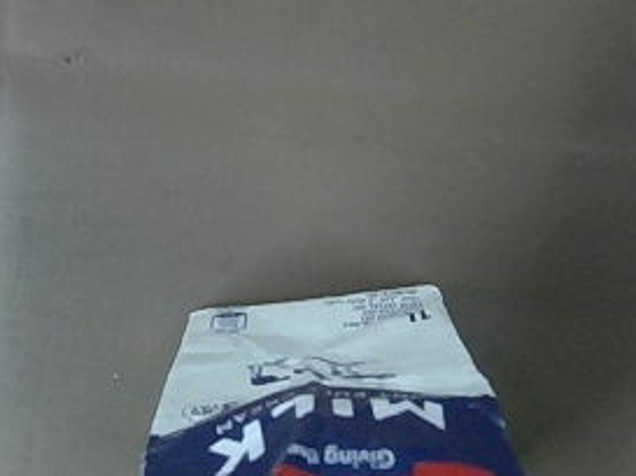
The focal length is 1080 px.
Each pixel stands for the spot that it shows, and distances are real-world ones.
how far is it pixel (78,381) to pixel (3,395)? About 0.023 meters
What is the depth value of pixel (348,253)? About 0.319 meters
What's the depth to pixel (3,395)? About 0.322 meters
